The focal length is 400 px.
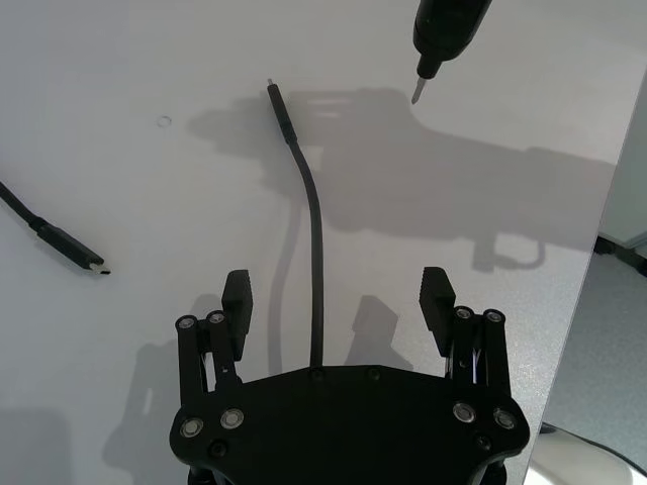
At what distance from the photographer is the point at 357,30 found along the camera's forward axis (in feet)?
0.865

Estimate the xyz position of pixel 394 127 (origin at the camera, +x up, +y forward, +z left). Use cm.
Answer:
(6.9, 23.5, -4.3)

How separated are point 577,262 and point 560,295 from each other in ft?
0.083

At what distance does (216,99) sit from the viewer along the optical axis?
0.227m

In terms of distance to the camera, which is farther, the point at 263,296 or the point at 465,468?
the point at 263,296

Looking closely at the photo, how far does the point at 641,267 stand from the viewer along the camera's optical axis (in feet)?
4.190

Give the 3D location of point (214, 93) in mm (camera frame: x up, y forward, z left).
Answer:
(87, 228, 62)

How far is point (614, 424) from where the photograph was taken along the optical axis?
1034 millimetres

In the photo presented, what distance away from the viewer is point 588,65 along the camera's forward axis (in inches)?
11.21

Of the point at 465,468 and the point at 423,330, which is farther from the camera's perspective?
the point at 423,330

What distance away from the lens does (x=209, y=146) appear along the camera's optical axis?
0.214 m

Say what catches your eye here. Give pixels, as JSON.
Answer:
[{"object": "data cable", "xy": [312, 232]}]

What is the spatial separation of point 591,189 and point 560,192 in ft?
0.077

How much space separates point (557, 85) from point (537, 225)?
11.6cm

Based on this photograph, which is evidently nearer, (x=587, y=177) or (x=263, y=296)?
(x=263, y=296)

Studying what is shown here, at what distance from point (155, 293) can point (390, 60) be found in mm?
201

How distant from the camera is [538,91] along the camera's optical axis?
0.872 ft

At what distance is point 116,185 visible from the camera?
19.7 centimetres
